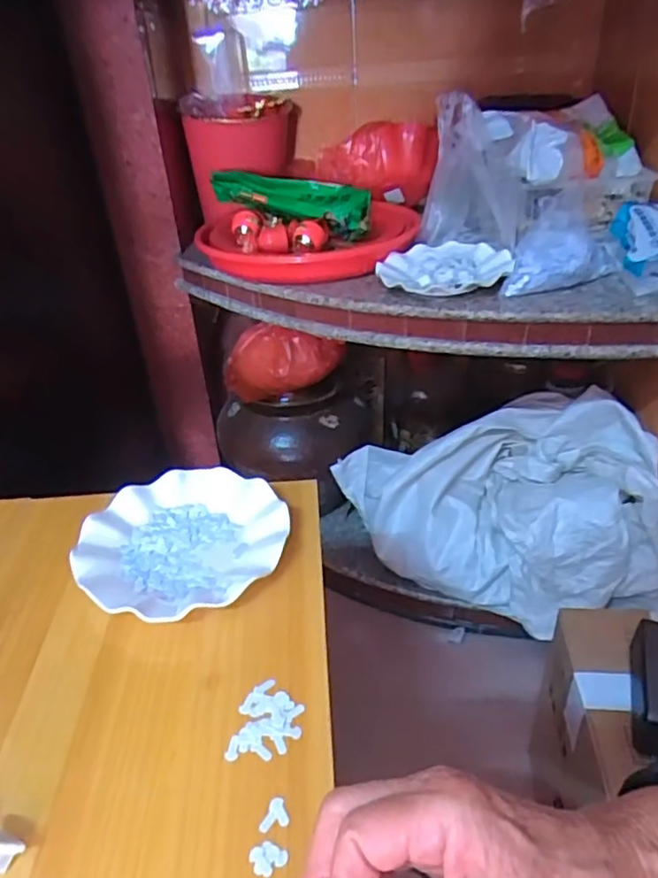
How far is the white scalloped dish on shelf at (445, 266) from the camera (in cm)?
86.6
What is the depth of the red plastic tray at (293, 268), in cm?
99.4
